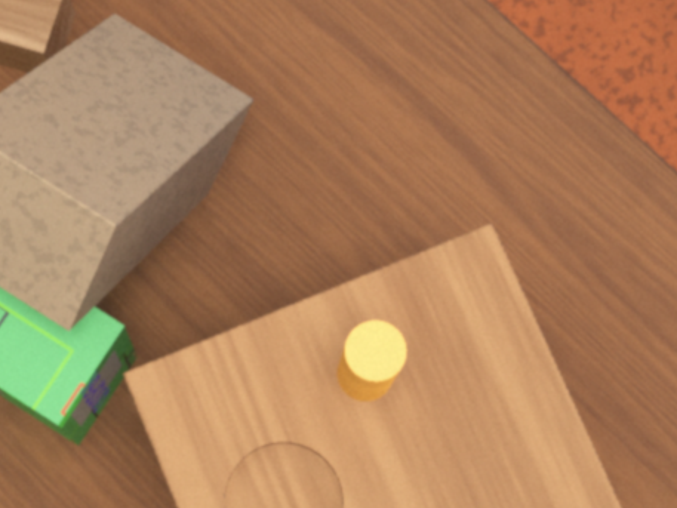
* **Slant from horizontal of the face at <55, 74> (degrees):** 44
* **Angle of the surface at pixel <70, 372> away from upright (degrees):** 90
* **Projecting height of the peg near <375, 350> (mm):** 40
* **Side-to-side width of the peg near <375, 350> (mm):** 16
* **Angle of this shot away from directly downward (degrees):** 13
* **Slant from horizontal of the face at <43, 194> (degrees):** 45
